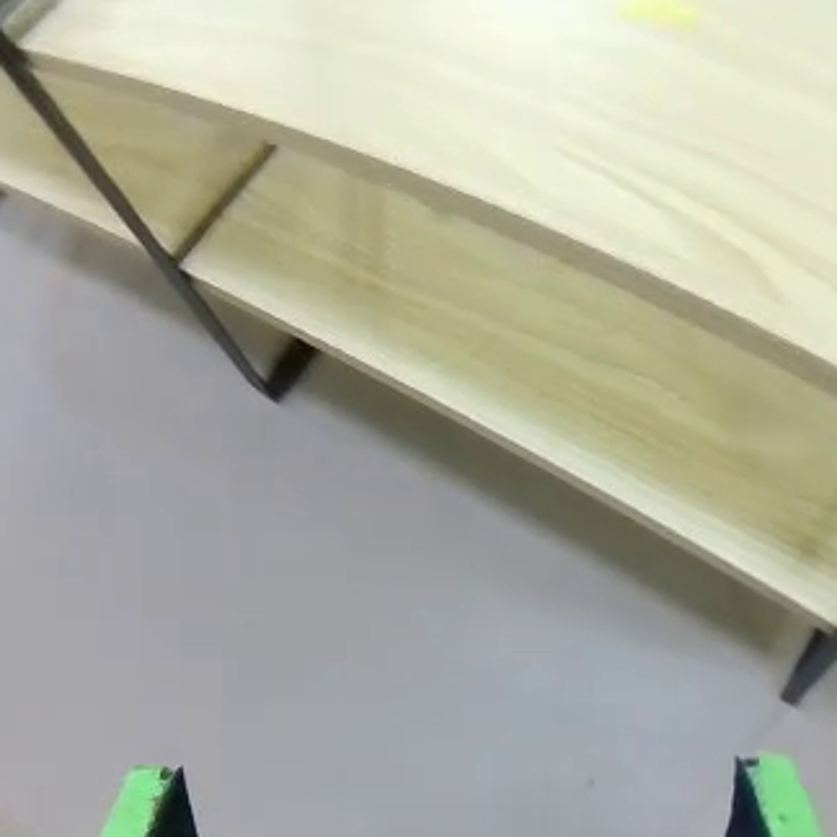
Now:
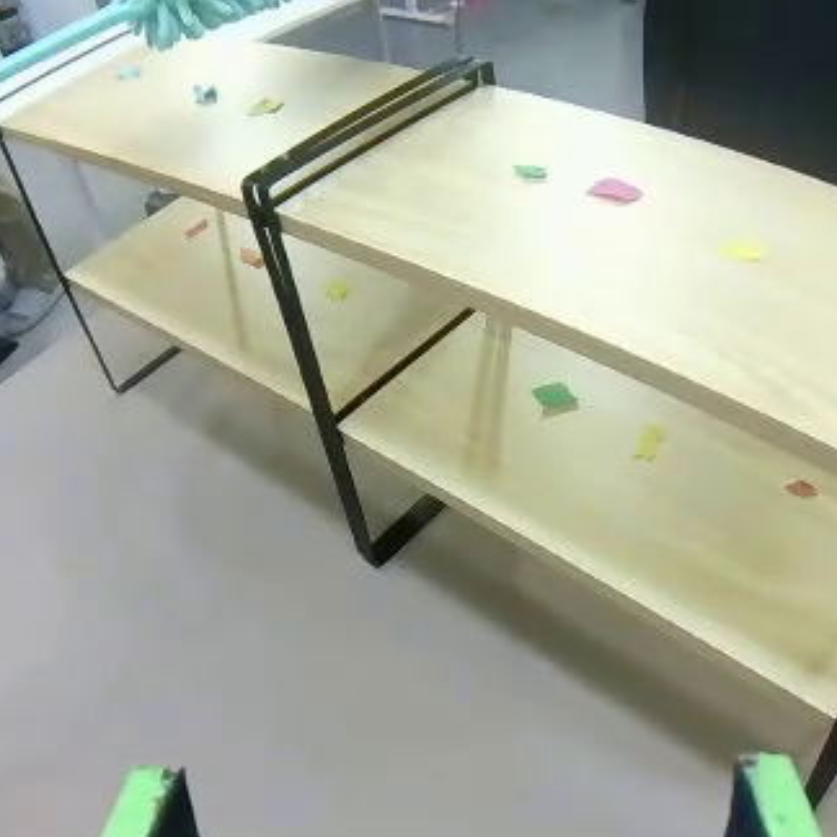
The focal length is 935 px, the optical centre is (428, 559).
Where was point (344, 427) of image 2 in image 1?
[189, 267]
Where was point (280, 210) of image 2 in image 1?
[24, 44]
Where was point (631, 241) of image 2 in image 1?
[501, 13]
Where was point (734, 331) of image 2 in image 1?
[666, 156]
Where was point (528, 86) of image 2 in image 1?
out of view
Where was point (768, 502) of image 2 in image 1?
hidden
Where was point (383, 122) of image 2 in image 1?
out of view
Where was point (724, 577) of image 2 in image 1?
[685, 428]
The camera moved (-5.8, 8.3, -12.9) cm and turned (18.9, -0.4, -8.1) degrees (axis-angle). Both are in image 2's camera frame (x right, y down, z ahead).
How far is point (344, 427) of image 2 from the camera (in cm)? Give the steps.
In image 1: (189, 267)
Lens distortion: too large to triangulate
Depth ≈ 65.9 cm
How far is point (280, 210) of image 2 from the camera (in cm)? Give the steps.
In image 1: (24, 44)
Lens distortion: too large to triangulate
Depth ≈ 51.7 cm
